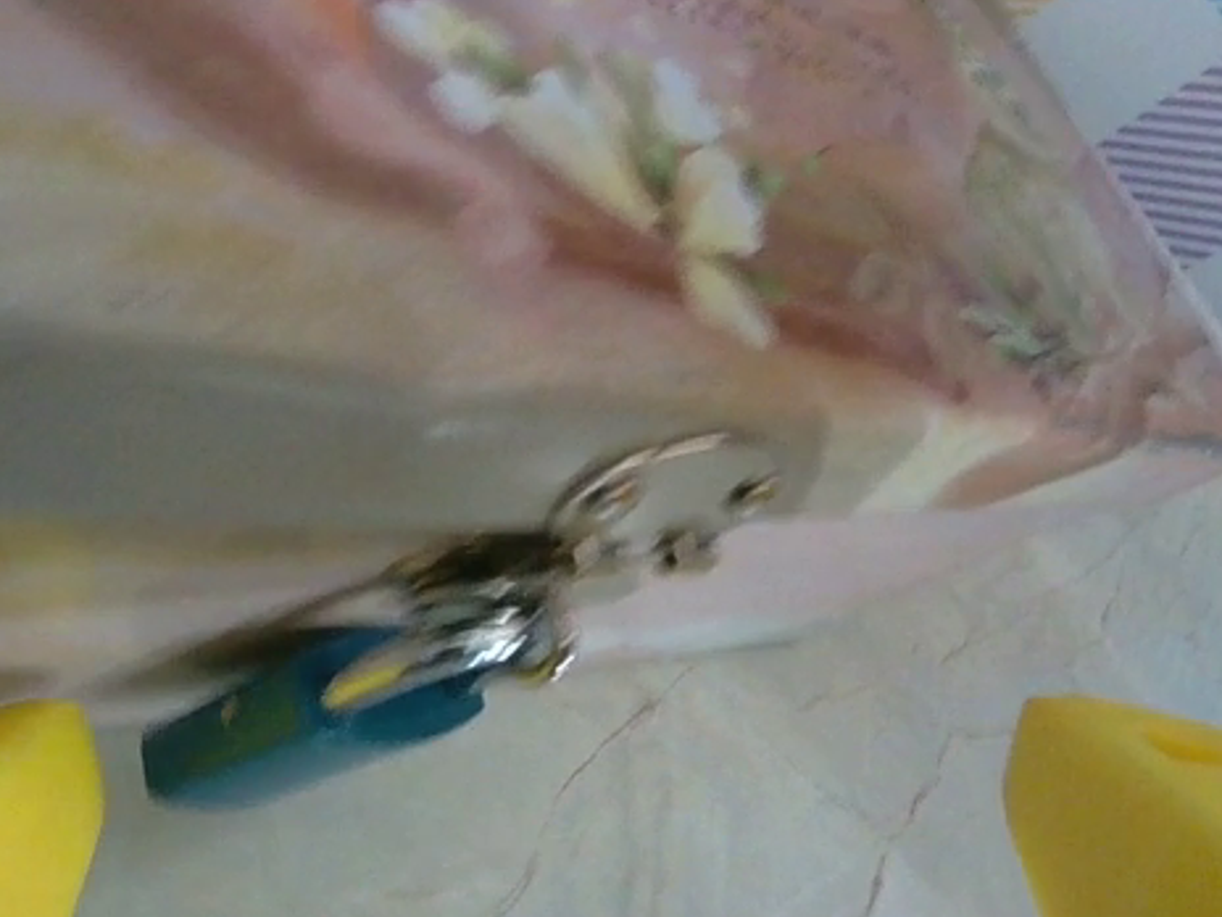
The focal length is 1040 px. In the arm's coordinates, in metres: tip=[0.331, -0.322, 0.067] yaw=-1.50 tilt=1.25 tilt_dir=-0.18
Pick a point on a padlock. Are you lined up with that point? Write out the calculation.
Padlock: at (309, 710)
Going straight down, the gripper lands at: (304, 875)
Error right in the picture ≈ -0.021 m
Error up in the picture ≈ 0.001 m
Picture right, in the arm's axes = (cos(yaw), sin(yaw)) = (cos(-1.50), sin(-1.50)) = (0.071, -0.997)
Picture up, in the arm's axes = (-sin(yaw), cos(yaw)) = (0.997, 0.071)
Move = error right * picture right + error up * picture up = -0.021 * (0.071, -0.997) + 0.001 * (0.997, 0.071) = (0.000, 0.021) m
Goal = tip + move = (0.331, -0.322) + (0.000, 0.021) = (0.331, -0.301) m
Distance to move = sqrt(0.000^2 + 0.021^2) = 0.021 m
Lined up (within 0.02 m)? 0.021 >= 0.02, so no
